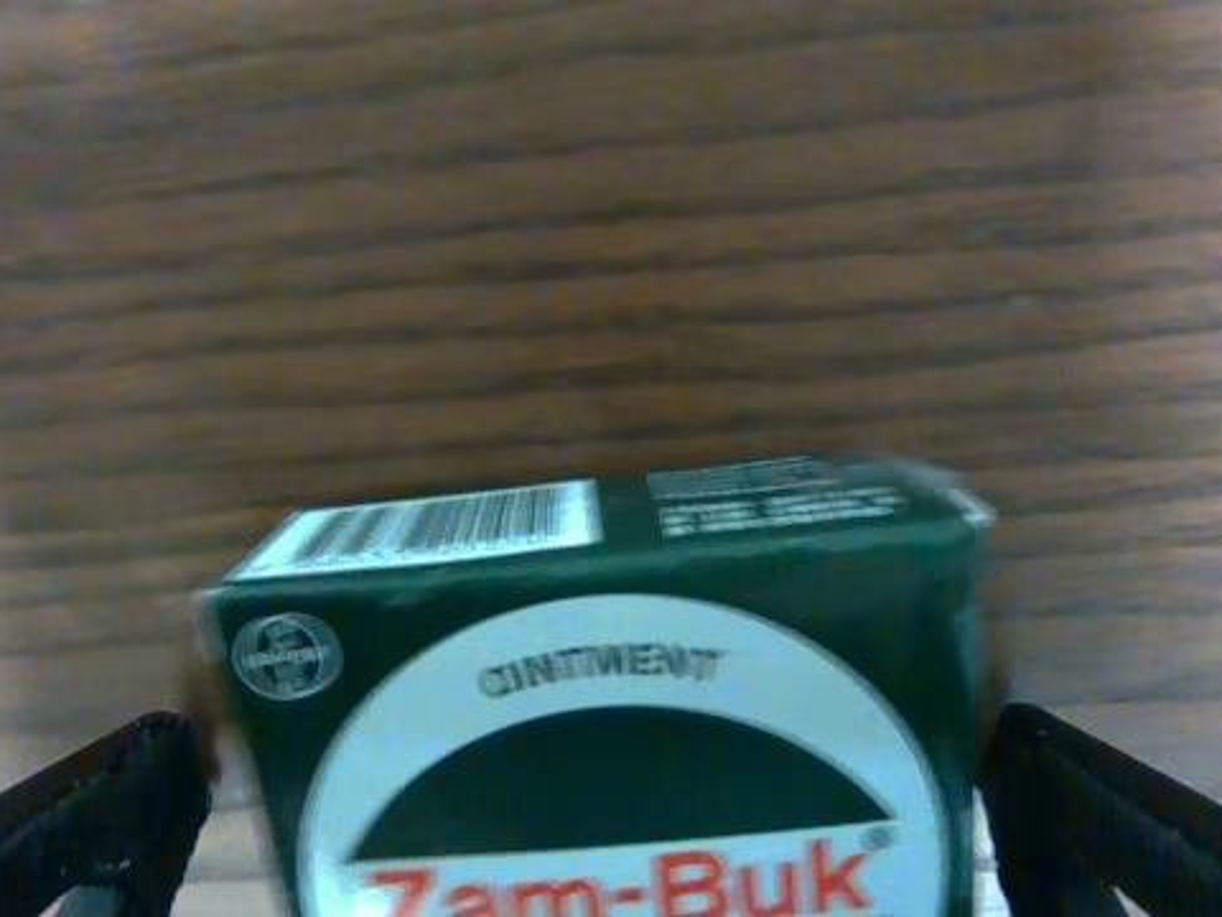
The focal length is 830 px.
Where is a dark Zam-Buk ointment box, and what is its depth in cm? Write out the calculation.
Location: (604, 691)
Endpoints: (232, 686), (976, 686)
Size in pixels = 976 - 232 = 744 px
Actual size ≈ 5.9 cm
Depth = focal length * actual size / size in pixels = 830 * 5.9 / 744 = 6.6 cm
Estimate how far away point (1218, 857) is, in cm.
6.1
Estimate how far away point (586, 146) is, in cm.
8.0
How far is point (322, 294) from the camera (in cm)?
8.3
